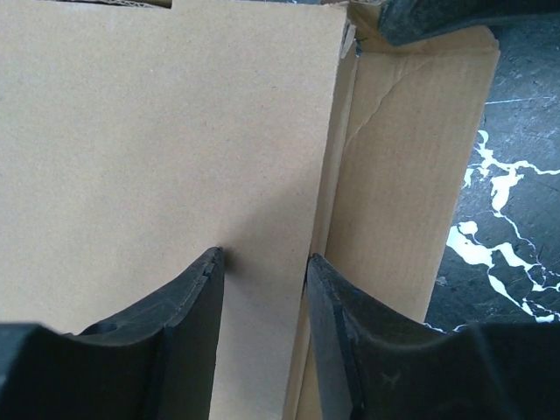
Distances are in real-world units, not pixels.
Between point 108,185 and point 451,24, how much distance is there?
0.136m

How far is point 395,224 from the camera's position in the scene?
0.187m

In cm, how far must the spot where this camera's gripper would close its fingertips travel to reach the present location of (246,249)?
1.0

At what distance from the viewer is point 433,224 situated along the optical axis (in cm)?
18.4

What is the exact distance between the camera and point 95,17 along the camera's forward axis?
13.6cm

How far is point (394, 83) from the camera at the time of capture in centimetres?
17.2

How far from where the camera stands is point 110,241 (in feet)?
0.509

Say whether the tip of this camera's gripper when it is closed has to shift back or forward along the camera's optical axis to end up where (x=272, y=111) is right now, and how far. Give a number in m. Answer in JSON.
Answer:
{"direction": "back", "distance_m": 0.020}

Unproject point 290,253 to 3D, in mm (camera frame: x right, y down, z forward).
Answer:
(4, 16, 139)

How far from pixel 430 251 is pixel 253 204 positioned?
100 millimetres

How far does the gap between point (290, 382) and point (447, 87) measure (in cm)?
14.4

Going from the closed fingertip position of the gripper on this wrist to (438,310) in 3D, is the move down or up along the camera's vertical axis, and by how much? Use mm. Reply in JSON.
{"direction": "down", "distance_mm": 33}

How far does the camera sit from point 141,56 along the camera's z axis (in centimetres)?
13.4

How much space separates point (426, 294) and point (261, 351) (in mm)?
94

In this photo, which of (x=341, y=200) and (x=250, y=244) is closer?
(x=250, y=244)

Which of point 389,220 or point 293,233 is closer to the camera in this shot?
point 293,233

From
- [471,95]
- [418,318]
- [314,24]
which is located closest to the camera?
[314,24]

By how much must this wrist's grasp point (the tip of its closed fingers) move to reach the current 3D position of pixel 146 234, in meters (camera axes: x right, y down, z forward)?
(-0.047, -0.009, 0.001)

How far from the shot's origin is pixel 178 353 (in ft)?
0.224

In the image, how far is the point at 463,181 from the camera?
0.592 ft

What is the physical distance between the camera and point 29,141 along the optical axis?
153 millimetres

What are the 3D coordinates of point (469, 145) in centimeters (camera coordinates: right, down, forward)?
(8.6, -2.9, 17.4)

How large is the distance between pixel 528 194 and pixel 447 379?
172mm

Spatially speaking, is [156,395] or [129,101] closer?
[156,395]

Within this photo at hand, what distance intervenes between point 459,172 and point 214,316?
13.1 centimetres

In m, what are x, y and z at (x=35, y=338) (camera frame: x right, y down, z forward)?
(-0.022, 0.011, 0.032)

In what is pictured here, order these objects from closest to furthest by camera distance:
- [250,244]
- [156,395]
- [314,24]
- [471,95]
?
[156,395]
[314,24]
[250,244]
[471,95]
